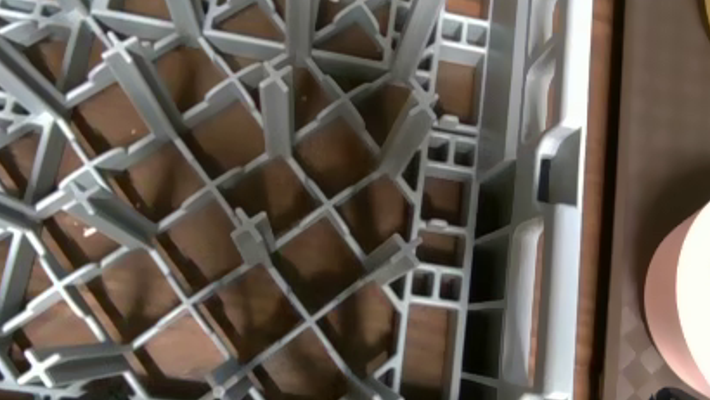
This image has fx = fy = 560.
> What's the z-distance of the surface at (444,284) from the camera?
approx. 0.273 m
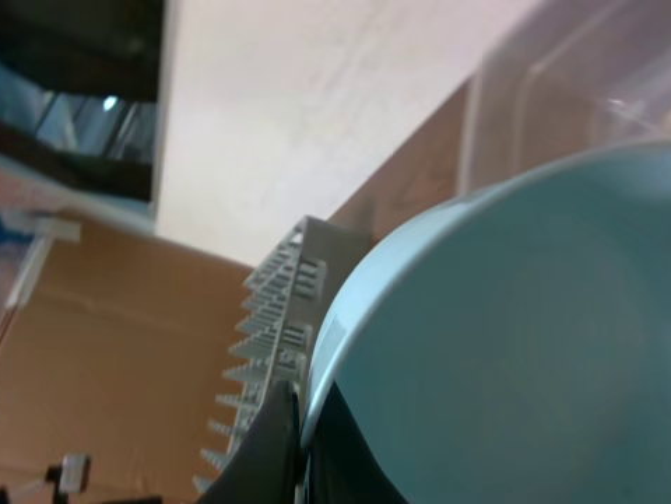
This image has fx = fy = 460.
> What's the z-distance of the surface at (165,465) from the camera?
approx. 1.032 m
